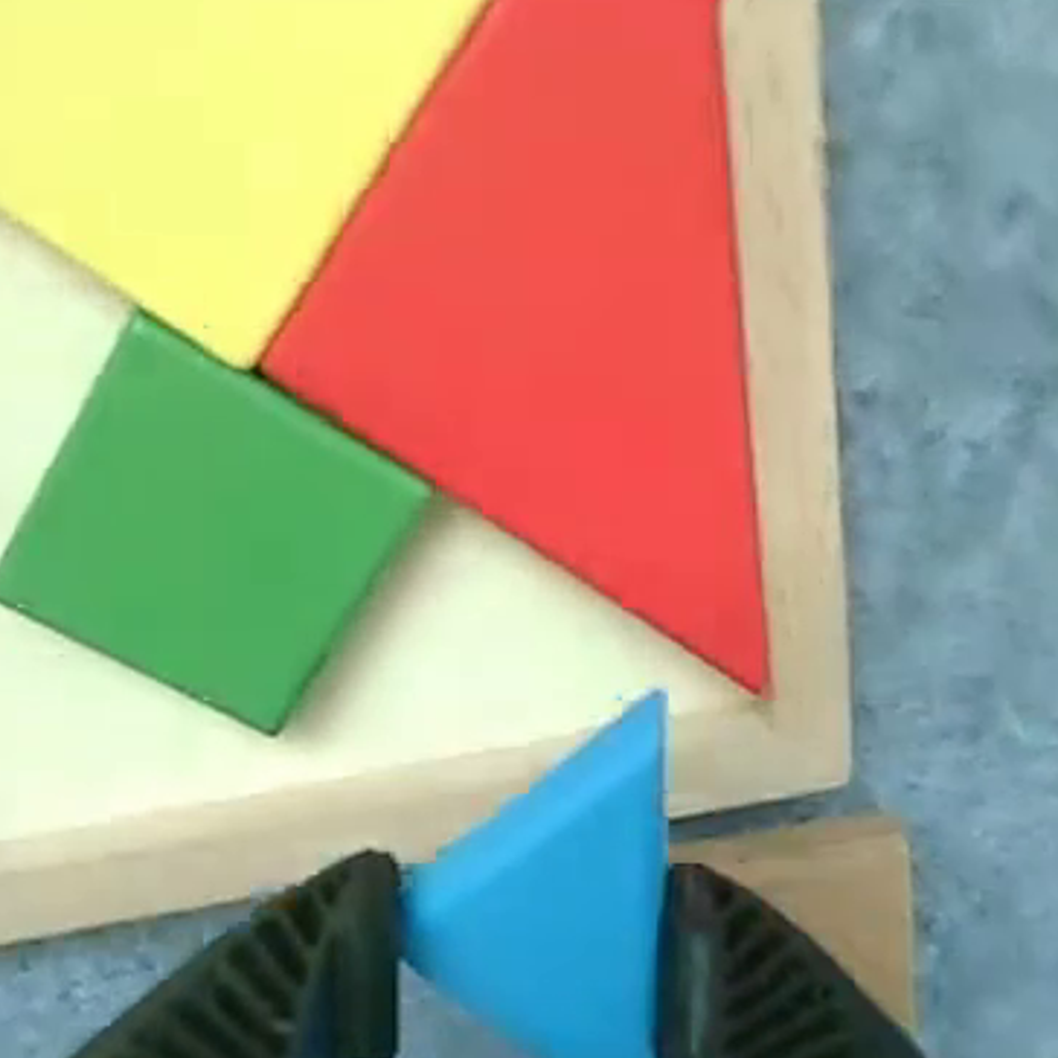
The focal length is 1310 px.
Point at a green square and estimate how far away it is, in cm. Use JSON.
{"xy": [210, 527], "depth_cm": 13.6}
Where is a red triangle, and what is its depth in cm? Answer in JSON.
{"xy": [568, 306], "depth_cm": 12.9}
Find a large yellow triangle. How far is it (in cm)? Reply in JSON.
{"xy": [135, 77], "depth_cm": 11.7}
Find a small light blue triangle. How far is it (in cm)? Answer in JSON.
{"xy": [556, 885], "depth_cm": 11.9}
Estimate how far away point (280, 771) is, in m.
0.16
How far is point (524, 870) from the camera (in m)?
0.12
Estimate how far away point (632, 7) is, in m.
0.12
